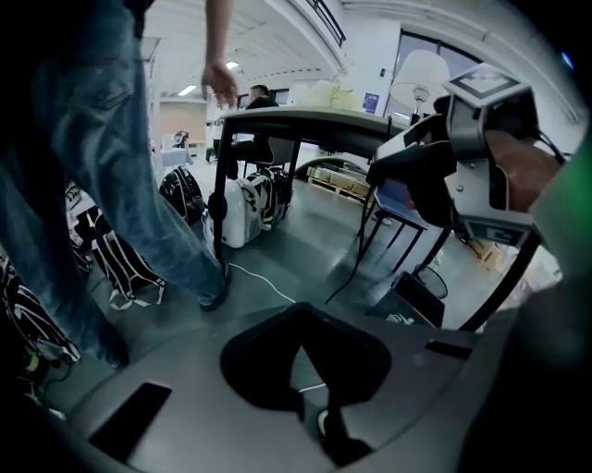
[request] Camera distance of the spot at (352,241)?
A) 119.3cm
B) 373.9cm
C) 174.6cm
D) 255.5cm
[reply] A
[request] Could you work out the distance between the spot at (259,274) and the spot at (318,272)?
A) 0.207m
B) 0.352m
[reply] B
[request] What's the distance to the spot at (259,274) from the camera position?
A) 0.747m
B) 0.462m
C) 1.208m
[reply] A
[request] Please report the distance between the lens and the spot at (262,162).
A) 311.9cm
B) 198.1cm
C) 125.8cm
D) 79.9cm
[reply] C
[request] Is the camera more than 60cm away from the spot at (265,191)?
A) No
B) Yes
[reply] B
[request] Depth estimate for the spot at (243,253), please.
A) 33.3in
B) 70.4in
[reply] A
